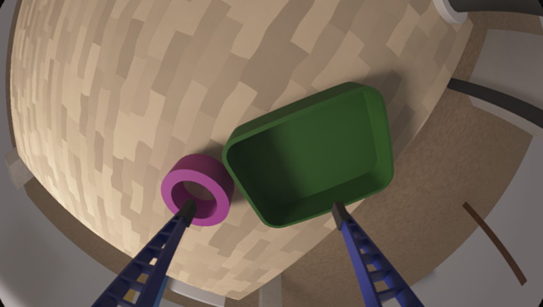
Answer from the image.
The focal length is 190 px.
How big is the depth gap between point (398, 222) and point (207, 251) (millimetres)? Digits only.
1201
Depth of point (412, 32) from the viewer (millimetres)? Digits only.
193
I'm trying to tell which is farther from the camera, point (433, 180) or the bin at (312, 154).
point (433, 180)
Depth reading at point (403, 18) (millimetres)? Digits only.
185
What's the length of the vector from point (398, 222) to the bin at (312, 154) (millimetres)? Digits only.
1965
